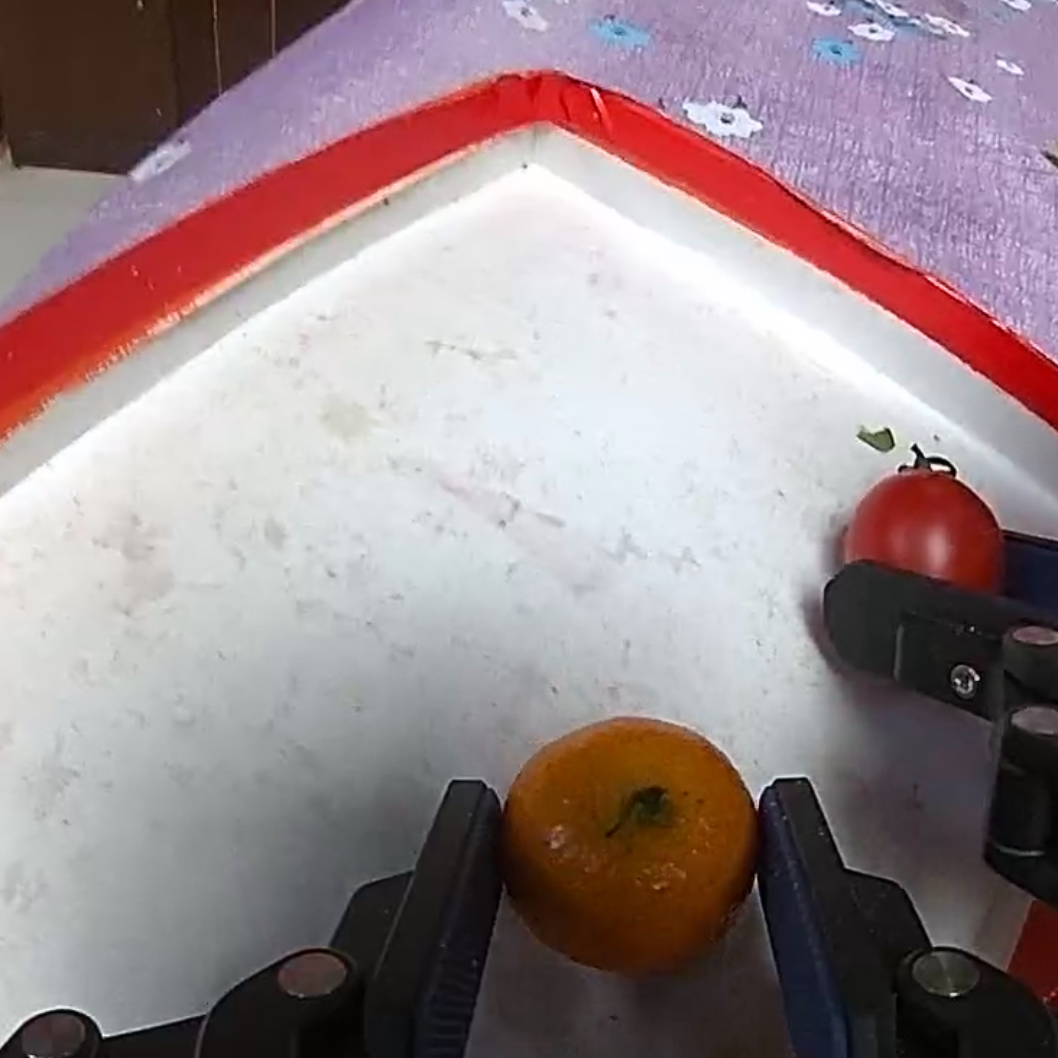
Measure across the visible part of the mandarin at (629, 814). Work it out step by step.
Physical size ≈ 3.4 cm
Opposite edges: (629, 717), (629, 976)
Apparent size = 976 − 717 = 259 px
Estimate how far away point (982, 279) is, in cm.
26.0
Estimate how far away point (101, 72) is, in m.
1.116
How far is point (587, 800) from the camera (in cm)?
10.8
